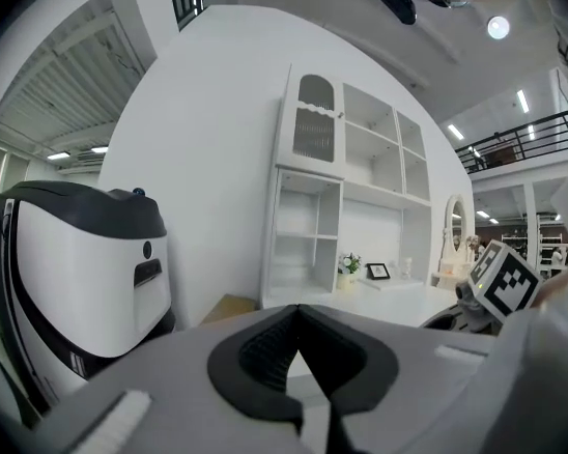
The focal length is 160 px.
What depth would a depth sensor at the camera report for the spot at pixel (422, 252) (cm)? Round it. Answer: Around 81 cm.
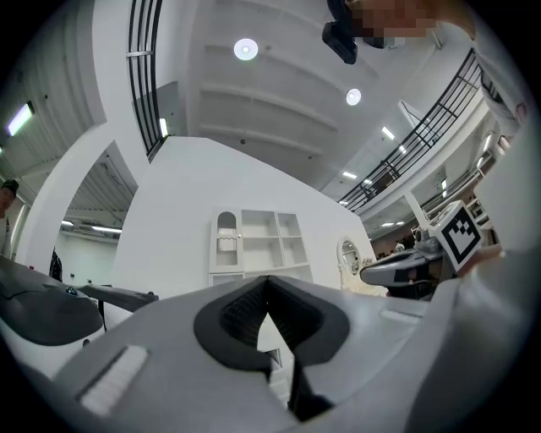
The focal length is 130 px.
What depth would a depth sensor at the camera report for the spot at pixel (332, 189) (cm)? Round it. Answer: Around 601 cm.
